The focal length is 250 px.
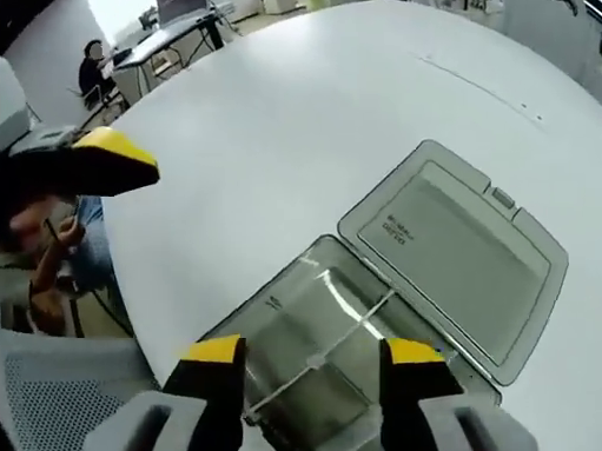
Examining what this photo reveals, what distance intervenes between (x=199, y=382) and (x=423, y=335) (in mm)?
130

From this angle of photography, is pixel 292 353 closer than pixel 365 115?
Yes

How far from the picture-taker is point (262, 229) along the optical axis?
0.728ft

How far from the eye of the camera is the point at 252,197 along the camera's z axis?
0.795 ft

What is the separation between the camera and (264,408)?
0.477 ft

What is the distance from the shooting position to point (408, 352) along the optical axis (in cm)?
8.3

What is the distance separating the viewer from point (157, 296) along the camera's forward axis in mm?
207

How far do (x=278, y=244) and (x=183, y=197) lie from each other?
0.137m

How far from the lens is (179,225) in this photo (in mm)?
244

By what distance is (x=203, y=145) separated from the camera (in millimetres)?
304

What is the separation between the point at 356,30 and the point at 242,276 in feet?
1.990

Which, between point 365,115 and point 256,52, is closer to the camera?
point 365,115

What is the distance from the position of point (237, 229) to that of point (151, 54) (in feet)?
1.858

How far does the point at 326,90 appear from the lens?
0.318 m

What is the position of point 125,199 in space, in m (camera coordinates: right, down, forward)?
(-0.250, -0.038, 0.289)

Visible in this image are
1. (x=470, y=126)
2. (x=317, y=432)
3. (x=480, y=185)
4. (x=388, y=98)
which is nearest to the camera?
(x=317, y=432)

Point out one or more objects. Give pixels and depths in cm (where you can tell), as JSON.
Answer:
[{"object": "clear box", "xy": [343, 384]}, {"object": "mesh chair", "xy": [54, 408]}, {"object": "white table", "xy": [296, 143], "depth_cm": 27.0}, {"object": "divider", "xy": [315, 362], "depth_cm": 15.8}]

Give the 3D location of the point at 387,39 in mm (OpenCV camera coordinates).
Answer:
(185, -408, 406)
